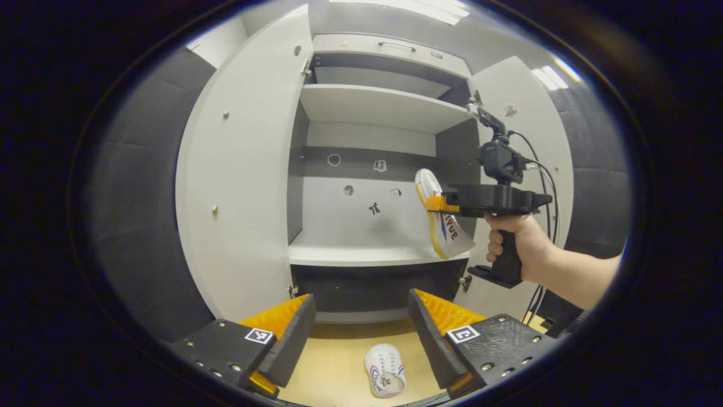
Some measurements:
**Question:** Can you tell if the point at (355, 289) is closer to the camera than the point at (347, 103)? Write 1 for yes and 0 for no.
**Answer:** 0

**Question:** Estimate depth: the point at (309, 74). Answer in inches. Digits only.
**Answer:** 12.6

**Question:** Tell me how far into the scene the point at (432, 304) sits, measured from the camera. Answer in inches. Digits only.
**Answer:** 4.1

